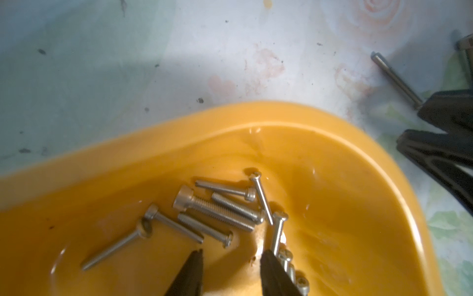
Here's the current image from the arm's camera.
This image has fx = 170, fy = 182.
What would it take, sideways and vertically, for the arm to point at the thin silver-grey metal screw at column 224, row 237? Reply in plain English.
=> 0.2 inches to the left and 0.3 inches up to line up with the thin silver-grey metal screw at column 224, row 237.
